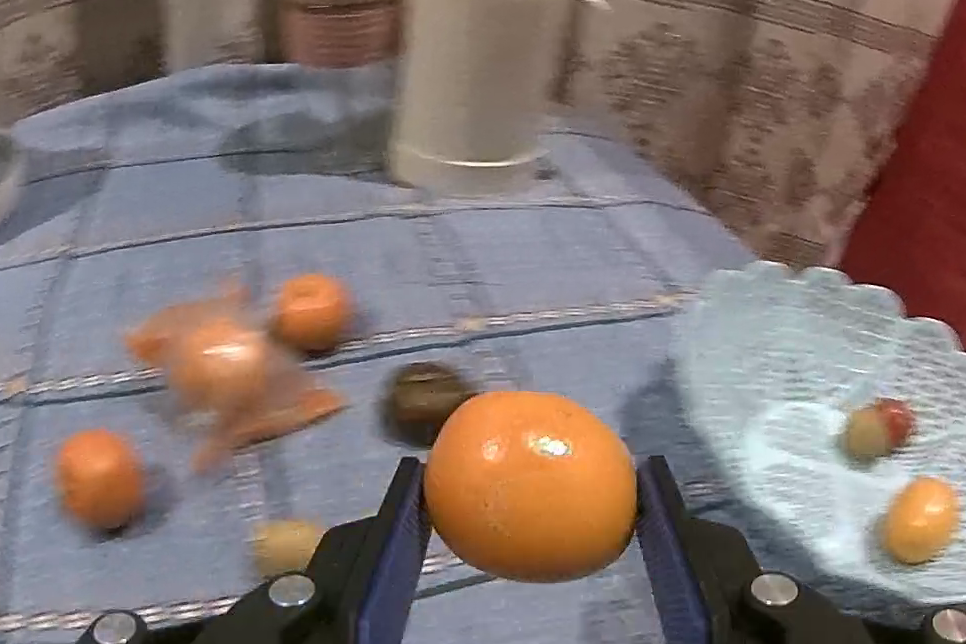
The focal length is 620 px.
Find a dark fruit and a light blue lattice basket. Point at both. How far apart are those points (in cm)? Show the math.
Dark fruit: pixel (422, 401), depth ≈ 26.3 cm
Light blue lattice basket: pixel (770, 336), depth ≈ 33.0 cm
Gap in the image plane ≈ 18.4 cm
Depth gap = 33.0 − 26.3 = 6.7 cm
Straight-line distance = √(gap in the image plane² + depth gap²) = √(18.4² + 6.7²) = 19.6 cm
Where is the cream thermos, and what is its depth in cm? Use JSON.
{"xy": [485, 36], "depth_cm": 39.0}
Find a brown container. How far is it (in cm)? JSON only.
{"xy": [340, 1], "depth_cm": 36.5}
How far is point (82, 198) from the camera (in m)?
0.37
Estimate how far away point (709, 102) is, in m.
0.80
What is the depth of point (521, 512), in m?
0.10
